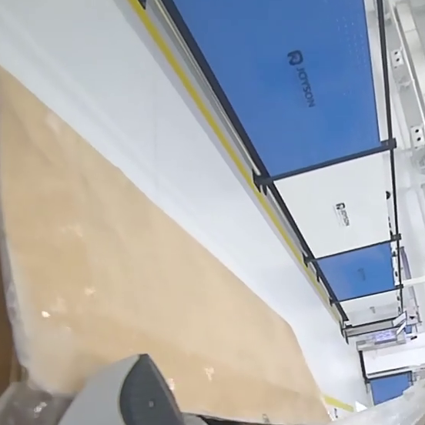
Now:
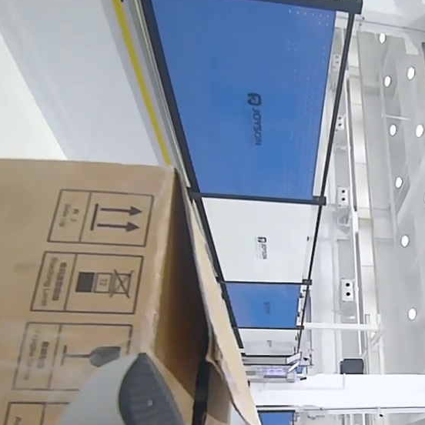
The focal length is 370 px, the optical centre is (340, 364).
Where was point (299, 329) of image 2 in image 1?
[399, 289]
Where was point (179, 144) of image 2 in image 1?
[239, 135]
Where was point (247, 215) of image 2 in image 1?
[320, 185]
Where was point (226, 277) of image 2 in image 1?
[317, 255]
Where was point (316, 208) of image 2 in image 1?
[387, 154]
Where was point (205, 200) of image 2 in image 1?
[277, 183]
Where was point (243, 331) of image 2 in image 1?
[345, 304]
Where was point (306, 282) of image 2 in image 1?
[395, 237]
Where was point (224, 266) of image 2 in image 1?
[312, 244]
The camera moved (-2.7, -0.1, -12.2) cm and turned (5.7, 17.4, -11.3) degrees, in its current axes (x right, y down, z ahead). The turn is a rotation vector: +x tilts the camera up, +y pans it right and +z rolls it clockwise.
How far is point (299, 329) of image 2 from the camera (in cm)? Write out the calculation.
Match in image 1: (399, 289)
Lens distortion: small
Without the rotation = (399, 289) rotated by (-5.7, -17.4, 11.3) degrees = (296, 329)
Parallax in x = 296 − 299 = -3 px, too small to triangulate
Depth ≈ 512.8 cm
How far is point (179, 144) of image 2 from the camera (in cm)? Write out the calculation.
Match in image 1: (239, 135)
Lens distortion: too large to triangulate
Depth ≈ 244.2 cm
